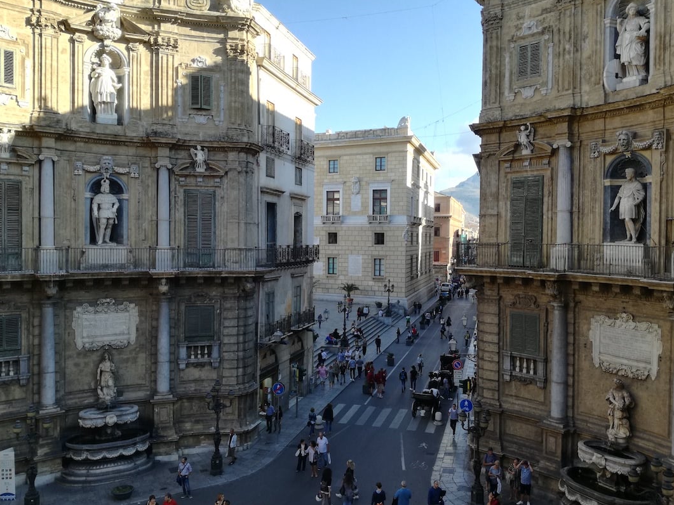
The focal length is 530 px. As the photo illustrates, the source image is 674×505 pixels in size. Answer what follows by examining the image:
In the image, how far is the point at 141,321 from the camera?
1904 centimetres

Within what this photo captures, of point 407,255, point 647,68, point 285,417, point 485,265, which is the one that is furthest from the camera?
point 407,255

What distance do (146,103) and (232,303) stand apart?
788 centimetres

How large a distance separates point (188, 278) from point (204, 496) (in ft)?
23.9

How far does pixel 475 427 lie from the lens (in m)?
16.5

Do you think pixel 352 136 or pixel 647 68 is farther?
pixel 352 136

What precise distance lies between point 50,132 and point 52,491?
11.2 m

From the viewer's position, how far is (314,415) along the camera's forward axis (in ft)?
72.2

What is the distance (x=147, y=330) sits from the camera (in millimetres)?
19117

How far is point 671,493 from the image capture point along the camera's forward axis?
1222 centimetres

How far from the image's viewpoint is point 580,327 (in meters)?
15.7

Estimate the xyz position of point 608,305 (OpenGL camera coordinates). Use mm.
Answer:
(7663, -1495, -15006)

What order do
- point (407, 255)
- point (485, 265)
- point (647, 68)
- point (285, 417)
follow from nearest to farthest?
point (647, 68), point (485, 265), point (285, 417), point (407, 255)

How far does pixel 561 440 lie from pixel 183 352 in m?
12.9

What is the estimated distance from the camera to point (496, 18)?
17556mm

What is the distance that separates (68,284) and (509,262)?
1452 cm

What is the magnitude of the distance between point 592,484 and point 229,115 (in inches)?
655

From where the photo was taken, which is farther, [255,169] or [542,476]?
[255,169]

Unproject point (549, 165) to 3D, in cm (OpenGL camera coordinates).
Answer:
(657, 270, -1643)

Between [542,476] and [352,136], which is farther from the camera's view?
[352,136]

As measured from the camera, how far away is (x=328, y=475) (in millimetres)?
15460

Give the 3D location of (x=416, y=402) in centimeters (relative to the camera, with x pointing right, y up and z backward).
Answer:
(361, -684, -2419)

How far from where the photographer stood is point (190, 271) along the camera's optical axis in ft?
61.8
